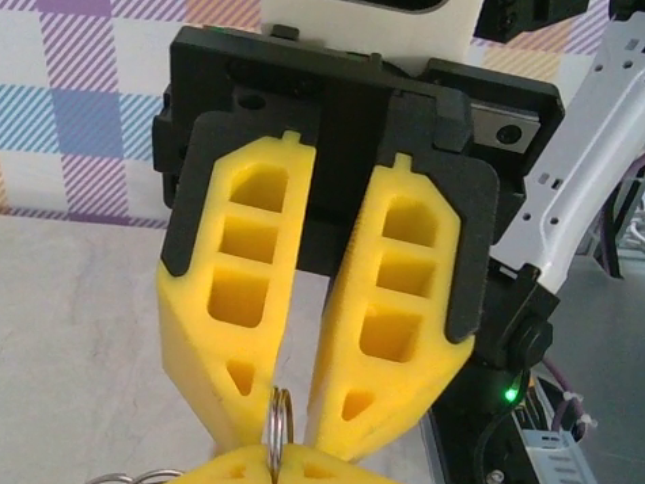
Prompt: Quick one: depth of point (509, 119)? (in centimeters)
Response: 13.5 centimeters

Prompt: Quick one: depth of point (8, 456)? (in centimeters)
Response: 37.2 centimeters

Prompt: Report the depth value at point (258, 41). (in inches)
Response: 4.9 inches

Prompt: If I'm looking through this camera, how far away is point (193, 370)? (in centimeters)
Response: 9.4 centimeters

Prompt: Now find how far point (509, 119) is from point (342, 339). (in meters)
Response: 0.073 meters

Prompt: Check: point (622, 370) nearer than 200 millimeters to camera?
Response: no

